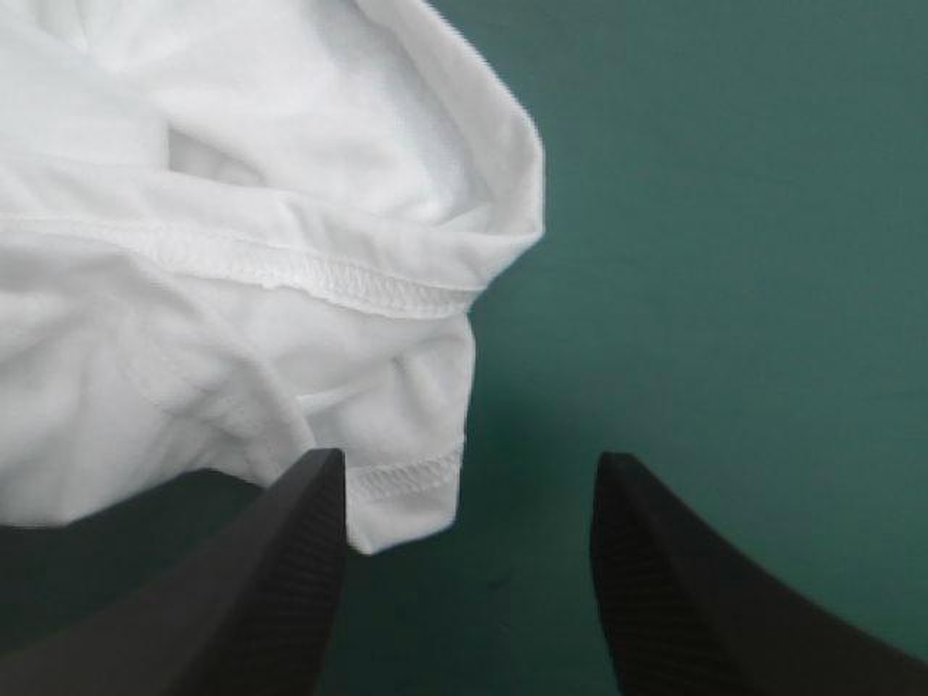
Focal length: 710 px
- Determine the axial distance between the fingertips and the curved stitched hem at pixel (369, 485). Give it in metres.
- Approx. 0.033 metres.
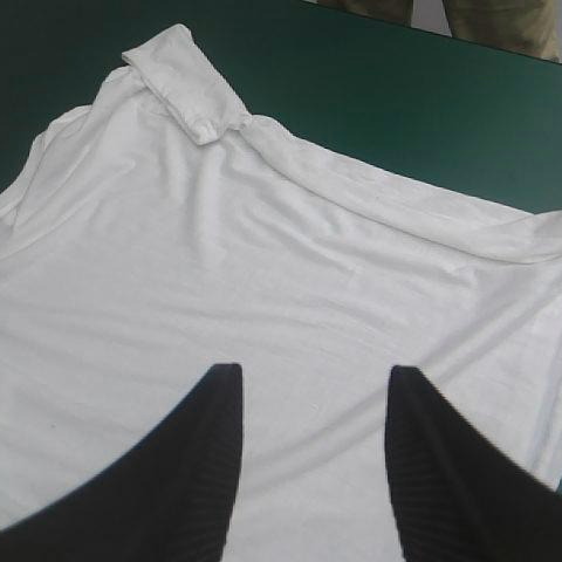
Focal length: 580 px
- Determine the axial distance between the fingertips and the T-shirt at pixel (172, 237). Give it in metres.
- Approx. 0.414 metres.
